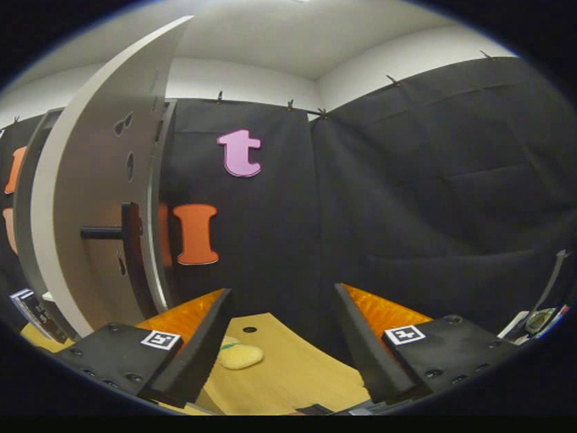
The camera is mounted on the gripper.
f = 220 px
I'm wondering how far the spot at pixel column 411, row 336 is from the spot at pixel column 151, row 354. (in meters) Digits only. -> 0.100
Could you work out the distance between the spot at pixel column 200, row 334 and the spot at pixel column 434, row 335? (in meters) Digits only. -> 0.101
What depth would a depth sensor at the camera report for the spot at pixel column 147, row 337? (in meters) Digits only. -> 0.065
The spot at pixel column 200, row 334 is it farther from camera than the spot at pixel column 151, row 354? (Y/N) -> Y
